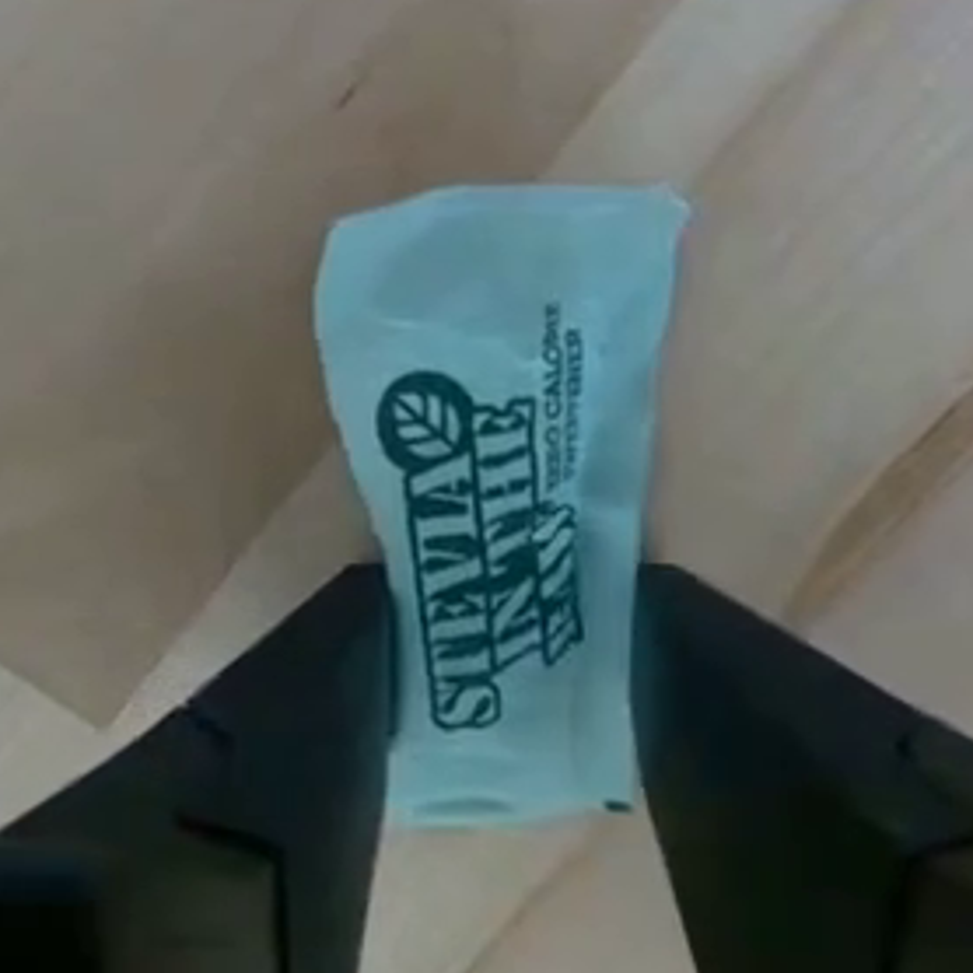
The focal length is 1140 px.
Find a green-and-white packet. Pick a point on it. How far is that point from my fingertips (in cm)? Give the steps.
Where the fingertips would meet: at (475, 617), depth ≈ 11.0 cm
Green-and-white packet: at (495, 285), depth ≈ 8.7 cm
Ahead = object depth - fingertip depth = 8.7 - 11.0 = -2.3 cm
Right of the fingertips ≈ -0.1 cm
Down from the fingertips ≈ -2.9 cm
Straight-line distance = √(ahead² + right² + down²) = √((-2.3)² + (-0.1)² + (-2.9)²) = 3.7 cm
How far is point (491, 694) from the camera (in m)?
0.097
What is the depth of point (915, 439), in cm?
9.4
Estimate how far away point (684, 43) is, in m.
0.086
